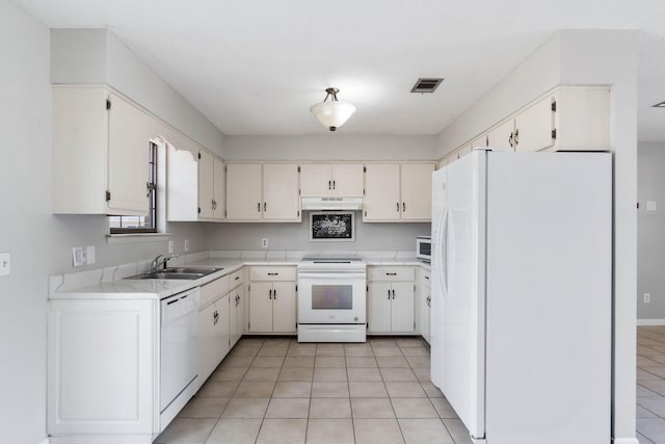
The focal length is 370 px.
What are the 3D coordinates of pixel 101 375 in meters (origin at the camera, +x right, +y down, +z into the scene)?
(-1.29, 0.86, 2.09)

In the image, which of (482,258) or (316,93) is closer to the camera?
(482,258)

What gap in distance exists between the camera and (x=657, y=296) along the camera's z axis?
191 inches

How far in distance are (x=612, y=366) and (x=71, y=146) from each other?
334 centimetres

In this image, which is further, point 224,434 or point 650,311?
point 650,311

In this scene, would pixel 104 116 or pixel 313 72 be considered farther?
pixel 313 72

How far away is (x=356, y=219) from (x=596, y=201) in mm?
2986

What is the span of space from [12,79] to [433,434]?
306 centimetres

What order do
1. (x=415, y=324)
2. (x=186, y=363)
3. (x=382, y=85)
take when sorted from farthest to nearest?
1. (x=415, y=324)
2. (x=382, y=85)
3. (x=186, y=363)

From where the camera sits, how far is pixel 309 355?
12.3 feet

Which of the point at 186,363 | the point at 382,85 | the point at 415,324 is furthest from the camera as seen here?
the point at 415,324

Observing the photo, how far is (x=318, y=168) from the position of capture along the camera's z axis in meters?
4.59

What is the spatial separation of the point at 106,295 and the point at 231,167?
2726mm

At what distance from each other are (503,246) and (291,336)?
2982 millimetres

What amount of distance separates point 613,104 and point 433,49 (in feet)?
3.58

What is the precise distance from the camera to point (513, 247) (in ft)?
6.81

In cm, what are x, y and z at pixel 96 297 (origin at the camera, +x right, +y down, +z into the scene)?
(-132, 42, 210)

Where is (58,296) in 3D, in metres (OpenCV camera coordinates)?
(-1.54, 0.42, 2.11)

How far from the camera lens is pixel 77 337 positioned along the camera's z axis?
2.10 metres

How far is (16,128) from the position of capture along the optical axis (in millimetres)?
1914

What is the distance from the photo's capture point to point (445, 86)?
3029 millimetres

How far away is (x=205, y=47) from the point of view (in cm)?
238

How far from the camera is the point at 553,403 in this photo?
2053 mm
